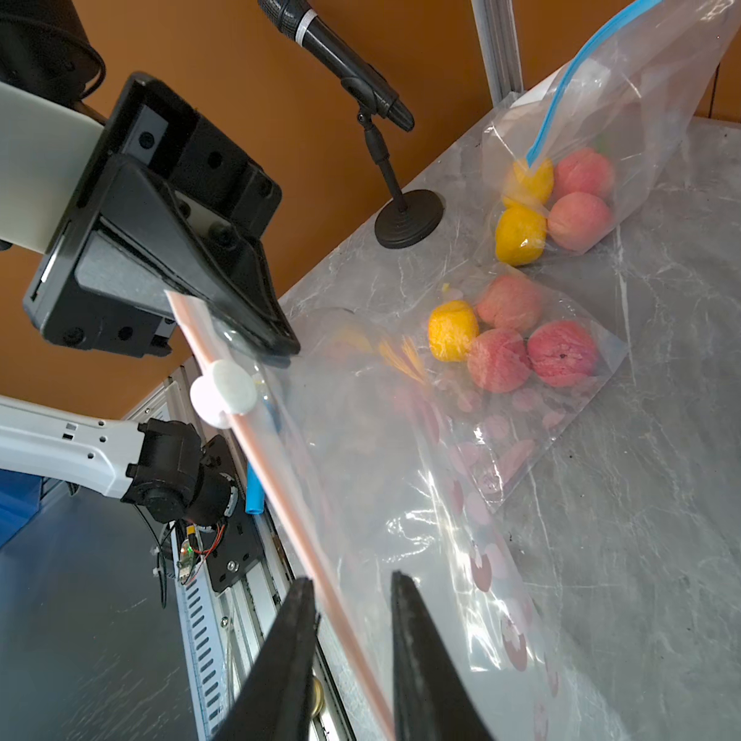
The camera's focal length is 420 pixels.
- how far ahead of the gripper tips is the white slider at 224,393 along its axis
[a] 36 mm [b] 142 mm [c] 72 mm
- a
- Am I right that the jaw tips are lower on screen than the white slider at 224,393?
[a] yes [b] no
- a
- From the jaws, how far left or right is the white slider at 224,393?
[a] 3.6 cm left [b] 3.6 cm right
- a
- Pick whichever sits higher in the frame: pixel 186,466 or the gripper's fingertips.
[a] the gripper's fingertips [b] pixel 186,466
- b
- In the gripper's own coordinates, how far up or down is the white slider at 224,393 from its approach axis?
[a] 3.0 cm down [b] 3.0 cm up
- b
